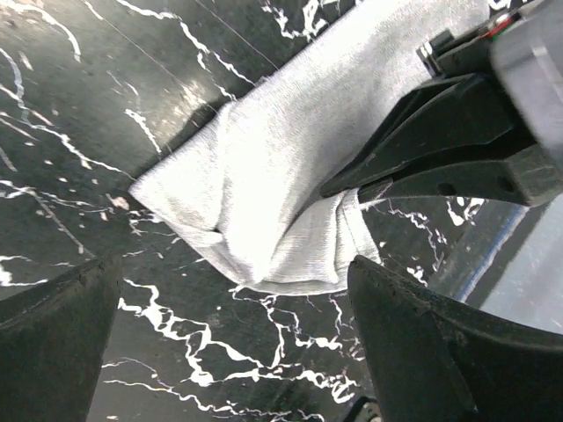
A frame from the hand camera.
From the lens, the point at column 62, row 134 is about 168 mm away.
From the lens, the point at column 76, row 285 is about 102 mm away.
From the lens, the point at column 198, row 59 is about 193 mm away.
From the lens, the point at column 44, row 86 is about 158 mm away.
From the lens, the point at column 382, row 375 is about 119 mm away.
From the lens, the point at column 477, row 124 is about 139 mm away.
